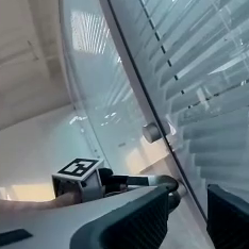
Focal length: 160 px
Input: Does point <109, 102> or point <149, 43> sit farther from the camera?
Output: Between point <109, 102> and point <149, 43>, the more distant from the lens is point <109, 102>.
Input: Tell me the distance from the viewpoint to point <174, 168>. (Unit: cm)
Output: Measured from the camera, point <174, 168> is 25.9 centimetres away.
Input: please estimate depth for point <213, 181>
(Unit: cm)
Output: Along the camera's viewing axis, point <213, 181> is 21.0 centimetres out.
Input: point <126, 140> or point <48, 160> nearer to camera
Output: For point <126, 140> versus point <48, 160>, closer to the camera is point <126, 140>.
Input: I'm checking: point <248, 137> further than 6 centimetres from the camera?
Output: Yep.
